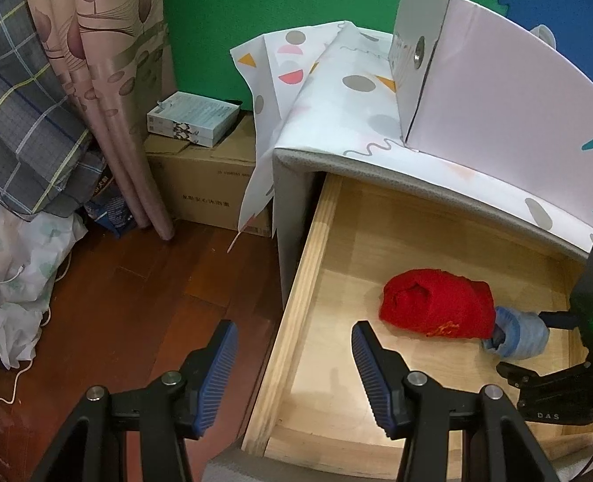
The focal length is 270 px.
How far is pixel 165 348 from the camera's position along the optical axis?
1.727 feet

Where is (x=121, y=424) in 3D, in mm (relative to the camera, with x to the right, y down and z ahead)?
(-55, 57, 57)

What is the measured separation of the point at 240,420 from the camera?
46.3cm

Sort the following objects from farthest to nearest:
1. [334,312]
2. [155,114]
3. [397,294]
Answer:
[155,114]
[334,312]
[397,294]

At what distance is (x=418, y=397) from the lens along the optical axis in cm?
6.5

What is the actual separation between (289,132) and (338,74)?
0.112 metres

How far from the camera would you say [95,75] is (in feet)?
0.796

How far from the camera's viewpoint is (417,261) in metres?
0.284

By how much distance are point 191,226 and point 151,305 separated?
0.241m

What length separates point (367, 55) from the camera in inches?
10.34

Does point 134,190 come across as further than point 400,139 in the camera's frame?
Yes

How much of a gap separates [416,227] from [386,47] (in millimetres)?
263

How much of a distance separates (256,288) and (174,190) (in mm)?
302

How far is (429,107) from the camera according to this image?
14.1 centimetres

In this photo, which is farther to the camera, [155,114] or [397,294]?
[155,114]

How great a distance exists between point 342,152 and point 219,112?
479 mm

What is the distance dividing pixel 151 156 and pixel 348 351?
529 mm

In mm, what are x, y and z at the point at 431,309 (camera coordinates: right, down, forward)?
(113, 56, 201)

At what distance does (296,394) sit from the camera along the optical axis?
0.209 meters

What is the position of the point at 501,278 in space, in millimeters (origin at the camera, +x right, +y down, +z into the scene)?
(263, 45, 274)

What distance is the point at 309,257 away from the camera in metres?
0.201

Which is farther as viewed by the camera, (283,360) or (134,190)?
(134,190)

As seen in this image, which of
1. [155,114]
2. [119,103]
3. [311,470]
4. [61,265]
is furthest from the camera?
[61,265]
